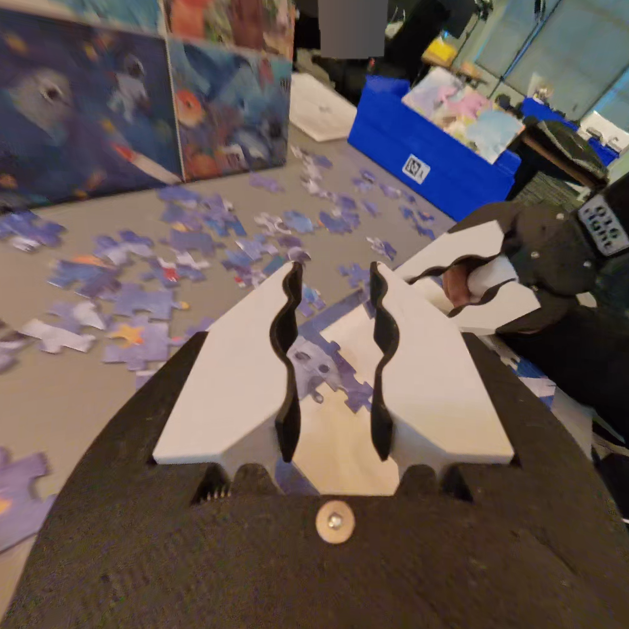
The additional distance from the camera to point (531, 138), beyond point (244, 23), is 104.3 centimeters.
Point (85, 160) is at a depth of 24.5 centimeters.
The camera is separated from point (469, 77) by 374.4 centimeters.
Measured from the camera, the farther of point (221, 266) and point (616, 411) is point (616, 411).
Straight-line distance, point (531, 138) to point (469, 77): 337.5 centimeters.
